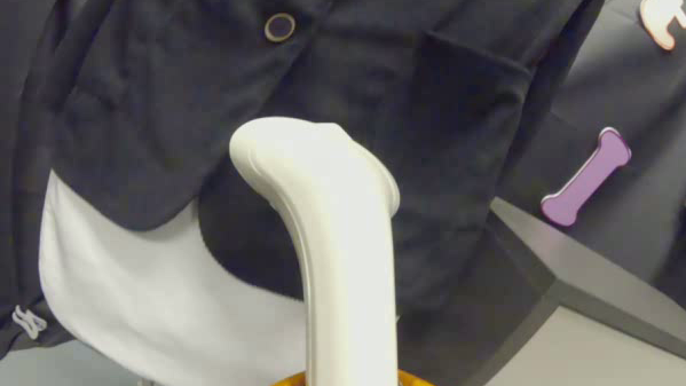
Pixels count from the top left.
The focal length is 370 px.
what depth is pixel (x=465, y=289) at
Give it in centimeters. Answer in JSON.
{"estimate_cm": 26.7}
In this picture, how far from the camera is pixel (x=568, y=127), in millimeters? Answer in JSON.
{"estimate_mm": 708}
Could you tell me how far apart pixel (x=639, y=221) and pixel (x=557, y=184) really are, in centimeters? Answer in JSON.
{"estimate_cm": 29.8}
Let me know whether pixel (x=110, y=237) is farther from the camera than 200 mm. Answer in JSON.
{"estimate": true}
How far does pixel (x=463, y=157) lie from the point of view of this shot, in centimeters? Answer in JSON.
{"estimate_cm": 24.6}
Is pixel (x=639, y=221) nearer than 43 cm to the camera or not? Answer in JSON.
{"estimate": false}
